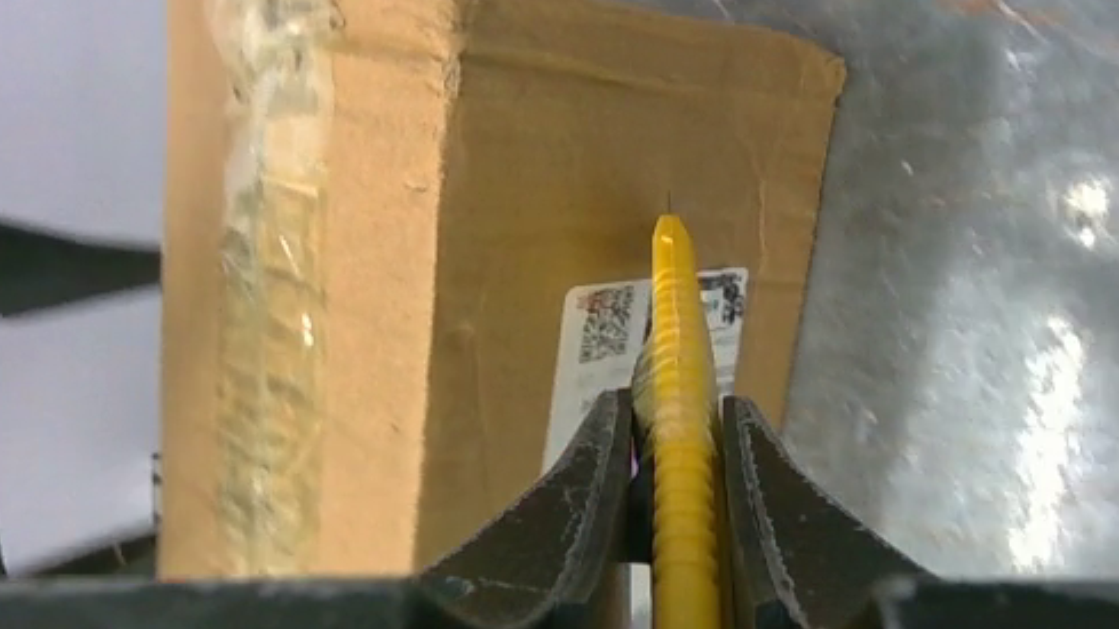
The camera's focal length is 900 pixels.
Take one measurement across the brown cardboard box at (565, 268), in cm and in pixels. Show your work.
True size ≈ 16.6 cm
Edge pixels: (166, 260), (806, 274)
Apparent size = √((806 - 166)² + (274 - 260)²) = 640 px
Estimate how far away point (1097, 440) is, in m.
0.215
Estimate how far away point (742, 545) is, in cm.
8.6
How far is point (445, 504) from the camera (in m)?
0.167
